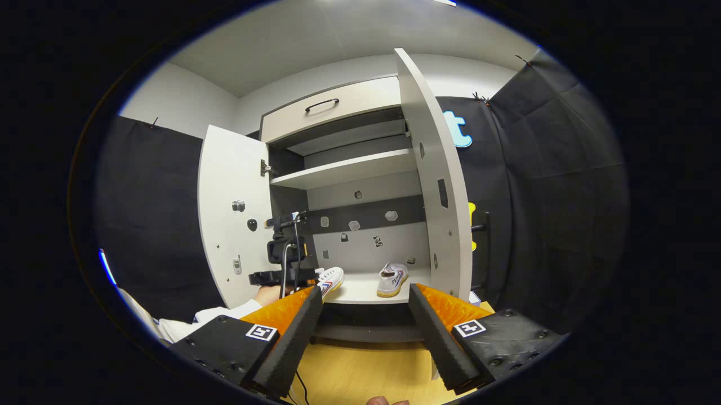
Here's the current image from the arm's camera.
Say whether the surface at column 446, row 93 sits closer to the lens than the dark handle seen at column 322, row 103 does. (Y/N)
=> N
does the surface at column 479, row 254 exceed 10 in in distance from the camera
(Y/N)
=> Y
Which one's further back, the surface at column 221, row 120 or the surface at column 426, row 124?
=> the surface at column 221, row 120
